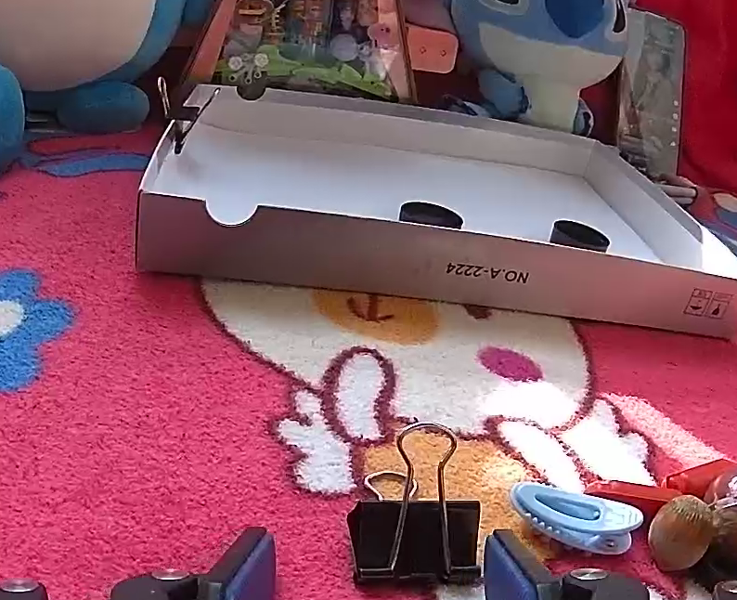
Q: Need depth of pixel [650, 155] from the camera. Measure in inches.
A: It's 23.8 in away.
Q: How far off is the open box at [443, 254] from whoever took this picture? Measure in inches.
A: 11.4 in from the camera.
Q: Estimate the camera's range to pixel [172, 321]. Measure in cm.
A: Around 25.6 cm.
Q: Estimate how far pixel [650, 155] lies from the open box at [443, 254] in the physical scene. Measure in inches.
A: They're about 16.1 in apart.
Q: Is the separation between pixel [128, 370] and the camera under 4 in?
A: no
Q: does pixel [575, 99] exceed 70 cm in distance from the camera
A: no
